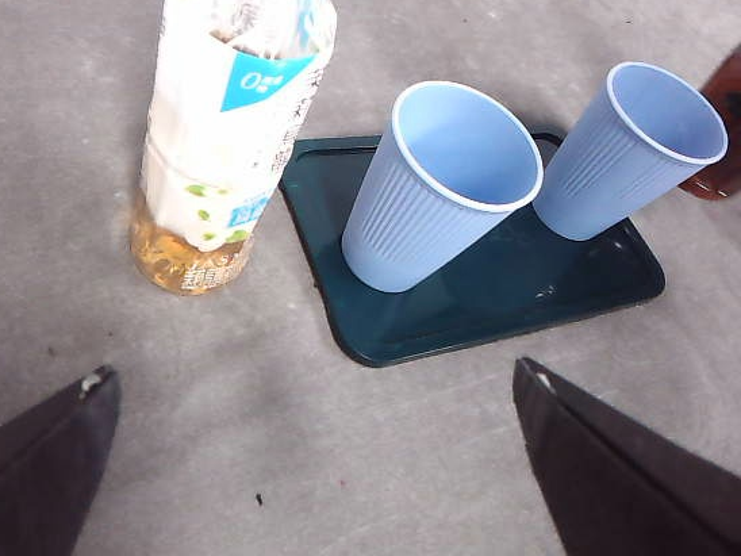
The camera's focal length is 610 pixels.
If a background remover erased everything farther away than the nearer of the bottle at (x=246, y=41) and the blue cup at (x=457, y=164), would the bottle at (x=246, y=41) survive?
a) yes b) no
a
For a person standing opposite the camera and facing it, which side of the blue cup is the bottle at (x=246, y=41) on from their point of view, left or right?
a) right b) left
a
Should a gripper that must stay clear of the blue cup avoid moving left from the bottle at (x=246, y=41), as seen by the camera?
a) no b) yes
a
If the blue cup were picked up and set down right beside the bottle at (x=246, y=41), would it have moved mostly away from the camera or toward the camera?
a) away from the camera b) toward the camera
b
